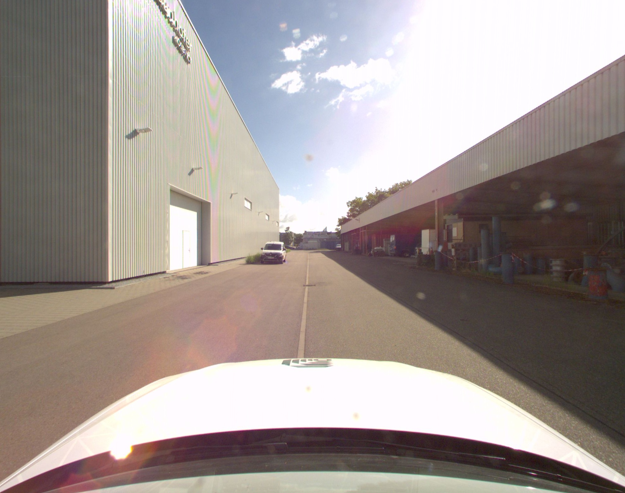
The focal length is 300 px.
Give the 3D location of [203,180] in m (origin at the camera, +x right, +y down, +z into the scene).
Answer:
(-7.20, -4.26, 19.79)

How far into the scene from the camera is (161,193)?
14086 mm

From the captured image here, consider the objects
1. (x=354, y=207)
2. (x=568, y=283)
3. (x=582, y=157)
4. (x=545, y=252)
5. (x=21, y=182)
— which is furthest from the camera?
(x=354, y=207)

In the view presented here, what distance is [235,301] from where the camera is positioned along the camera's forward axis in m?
8.27

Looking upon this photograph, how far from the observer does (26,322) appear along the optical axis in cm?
559

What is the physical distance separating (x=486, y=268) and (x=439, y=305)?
771cm

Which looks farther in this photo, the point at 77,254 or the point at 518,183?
the point at 518,183

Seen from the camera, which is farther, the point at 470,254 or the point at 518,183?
the point at 518,183

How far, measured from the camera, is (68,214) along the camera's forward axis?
33.8 ft

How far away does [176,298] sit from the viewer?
27.8 feet

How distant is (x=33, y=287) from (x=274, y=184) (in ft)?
171

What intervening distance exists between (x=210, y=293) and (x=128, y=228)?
4828 millimetres

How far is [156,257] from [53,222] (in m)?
4.07

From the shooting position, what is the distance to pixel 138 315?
6283 millimetres

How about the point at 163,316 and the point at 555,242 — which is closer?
the point at 163,316

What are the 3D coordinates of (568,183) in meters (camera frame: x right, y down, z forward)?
(14.60, -3.55, 17.89)

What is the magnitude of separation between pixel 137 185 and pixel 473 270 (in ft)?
48.3

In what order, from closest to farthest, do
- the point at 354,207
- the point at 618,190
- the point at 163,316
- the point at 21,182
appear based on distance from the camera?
the point at 163,316, the point at 21,182, the point at 618,190, the point at 354,207

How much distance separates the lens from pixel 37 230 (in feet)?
33.7

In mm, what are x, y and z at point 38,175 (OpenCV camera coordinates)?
(-9536, -2448, 10246)

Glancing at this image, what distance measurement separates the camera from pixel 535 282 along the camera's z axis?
33.6 feet

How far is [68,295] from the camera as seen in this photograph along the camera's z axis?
8627 mm

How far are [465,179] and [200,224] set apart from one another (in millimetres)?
16386
